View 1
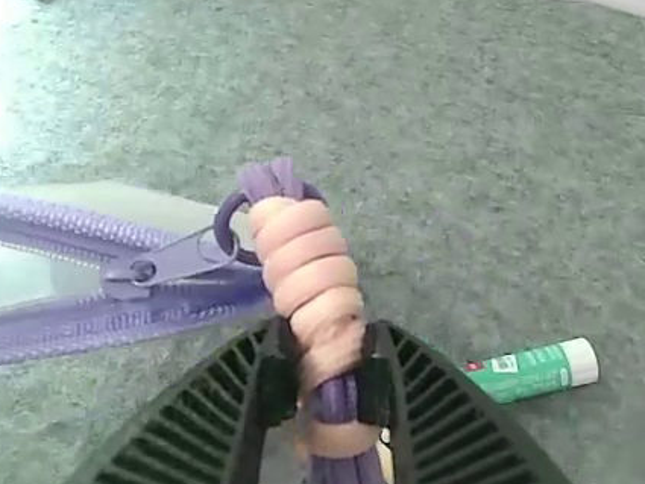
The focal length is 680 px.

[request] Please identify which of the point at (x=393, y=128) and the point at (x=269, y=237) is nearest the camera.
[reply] the point at (x=269, y=237)
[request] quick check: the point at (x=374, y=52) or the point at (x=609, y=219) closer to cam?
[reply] the point at (x=609, y=219)
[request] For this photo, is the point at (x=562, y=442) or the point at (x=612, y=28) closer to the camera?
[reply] the point at (x=562, y=442)
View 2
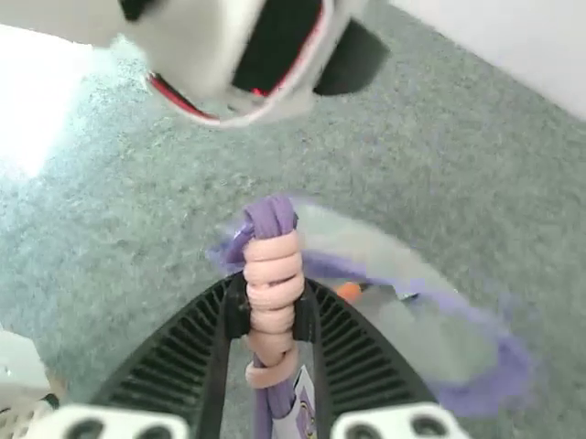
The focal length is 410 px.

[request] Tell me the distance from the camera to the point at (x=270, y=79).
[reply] 112 mm
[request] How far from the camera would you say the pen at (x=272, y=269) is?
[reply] 119 mm
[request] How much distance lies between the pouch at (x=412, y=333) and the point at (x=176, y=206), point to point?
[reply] 219 mm
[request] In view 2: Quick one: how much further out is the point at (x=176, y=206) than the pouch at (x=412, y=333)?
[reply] 49 mm
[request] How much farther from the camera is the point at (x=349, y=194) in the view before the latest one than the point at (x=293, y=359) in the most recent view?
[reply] 251 mm
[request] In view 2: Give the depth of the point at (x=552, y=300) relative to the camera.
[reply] 346 mm
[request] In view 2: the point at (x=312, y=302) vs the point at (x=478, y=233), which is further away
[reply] the point at (x=478, y=233)
